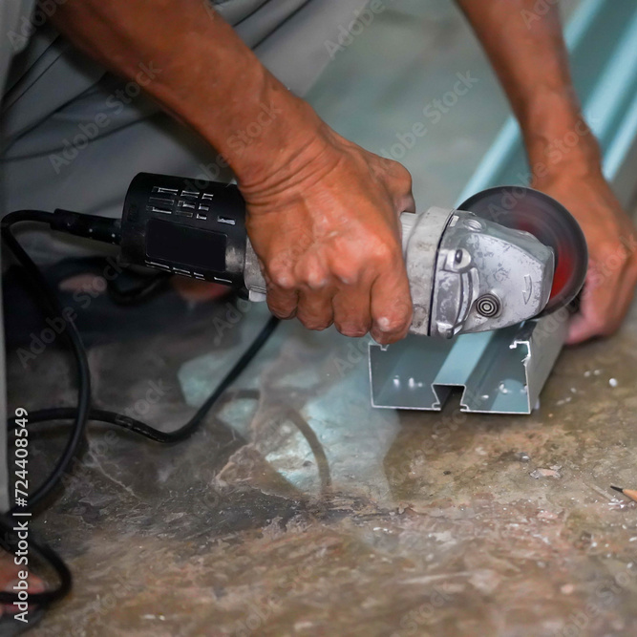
The actual length of the angle grinder is close to 30.5 cm.
